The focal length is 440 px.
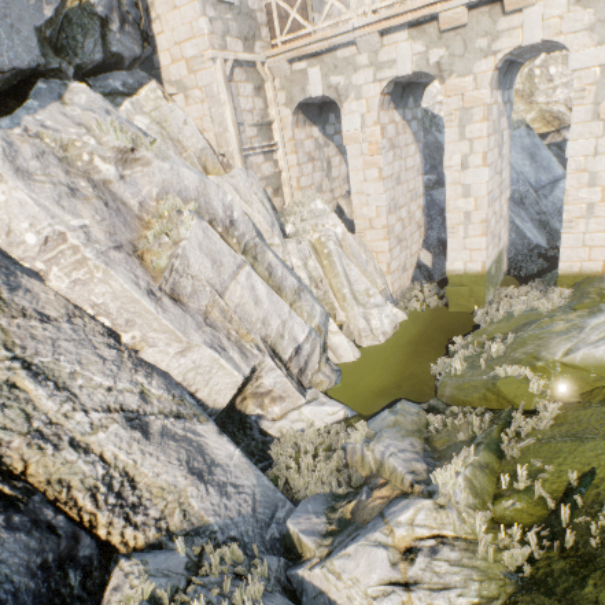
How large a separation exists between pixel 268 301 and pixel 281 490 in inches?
161

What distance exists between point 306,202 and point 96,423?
10017 millimetres

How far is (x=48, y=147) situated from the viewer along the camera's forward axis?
847 centimetres

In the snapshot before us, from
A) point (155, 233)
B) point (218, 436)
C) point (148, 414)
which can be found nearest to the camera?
point (148, 414)

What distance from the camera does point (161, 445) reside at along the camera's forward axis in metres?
6.95

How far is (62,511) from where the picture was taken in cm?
534

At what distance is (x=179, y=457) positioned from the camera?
22.9 ft

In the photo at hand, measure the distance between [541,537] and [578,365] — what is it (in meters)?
3.58

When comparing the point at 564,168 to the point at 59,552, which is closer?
the point at 59,552

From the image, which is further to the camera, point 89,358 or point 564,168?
point 564,168

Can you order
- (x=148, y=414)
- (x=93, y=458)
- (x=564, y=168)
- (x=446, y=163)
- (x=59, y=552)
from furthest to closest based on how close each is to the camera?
(x=564, y=168) > (x=446, y=163) > (x=148, y=414) > (x=93, y=458) > (x=59, y=552)

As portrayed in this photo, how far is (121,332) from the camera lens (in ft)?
26.2

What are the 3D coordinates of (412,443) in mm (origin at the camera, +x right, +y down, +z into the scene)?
(2019, 2629, 7831)

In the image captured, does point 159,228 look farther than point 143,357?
Yes

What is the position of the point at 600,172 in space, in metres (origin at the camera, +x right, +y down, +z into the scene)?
(7.25, -3.10, 11.08)

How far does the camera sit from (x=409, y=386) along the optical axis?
35.3 feet

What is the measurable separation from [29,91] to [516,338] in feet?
38.3

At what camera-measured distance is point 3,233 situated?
7538 mm

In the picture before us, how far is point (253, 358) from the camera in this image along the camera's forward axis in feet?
30.5

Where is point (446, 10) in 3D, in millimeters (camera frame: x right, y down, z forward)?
(3512, -7022, 11551)

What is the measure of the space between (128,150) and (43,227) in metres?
2.62

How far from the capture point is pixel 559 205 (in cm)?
2026

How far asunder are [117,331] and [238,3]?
10.7 m
